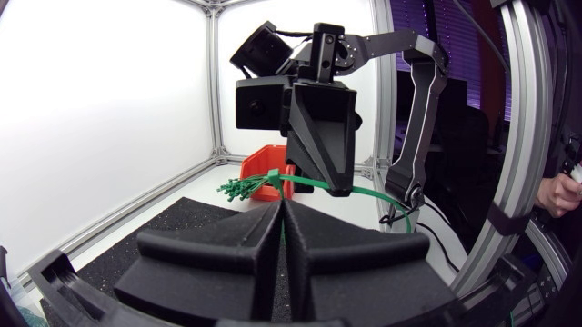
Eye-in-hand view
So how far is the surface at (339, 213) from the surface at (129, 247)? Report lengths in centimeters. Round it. roughly 56 centimeters
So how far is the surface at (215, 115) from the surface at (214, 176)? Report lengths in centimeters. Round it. roughly 29 centimeters
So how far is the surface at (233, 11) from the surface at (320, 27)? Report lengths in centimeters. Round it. roughly 87 centimeters
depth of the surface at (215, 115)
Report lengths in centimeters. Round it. It's roughly 91 centimeters from the lens.
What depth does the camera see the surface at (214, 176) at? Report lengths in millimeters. Looks like 808 millimeters.
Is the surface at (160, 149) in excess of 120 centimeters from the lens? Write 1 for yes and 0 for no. 0
